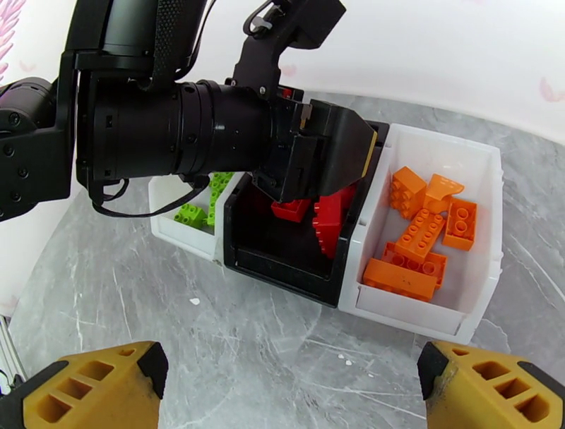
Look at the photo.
Prompt: Checking: how far is the point at 119,136 from the point at 490,46?
A: 0.800 m
B: 0.451 m
Response: B

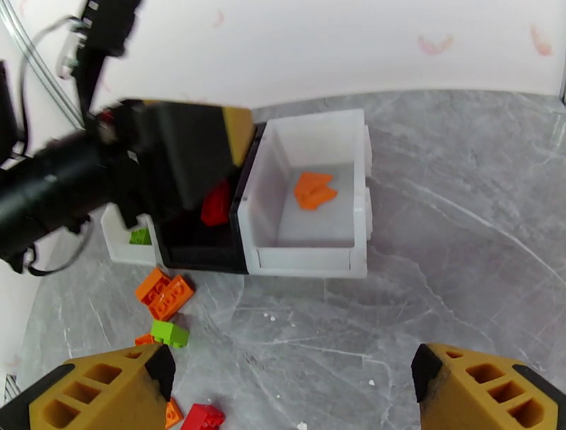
Prompt: Checking: how far is the point at 344,93 from the point at 206,366?
A: 0.276 m
B: 0.159 m
C: 0.480 m
D: 0.834 m
Response: C

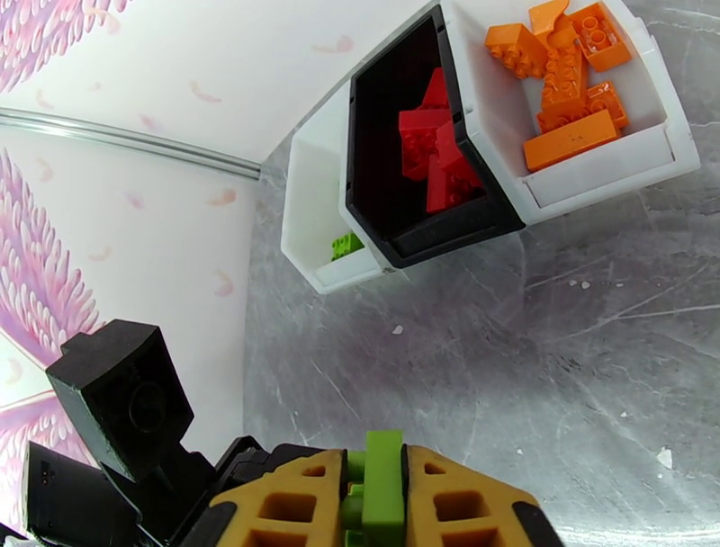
Prompt: Checking: how far is the point at 436,32 from the point at 622,339?
A: 0.261 m
B: 0.472 m
Response: A

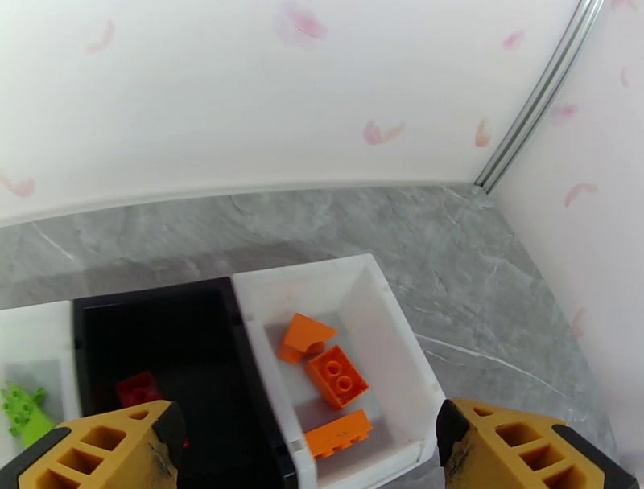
Prompt: Checking: how far is the point at 300,408 from the point at 482,365?
A: 0.506 m
B: 0.221 m
C: 0.335 m
Response: B

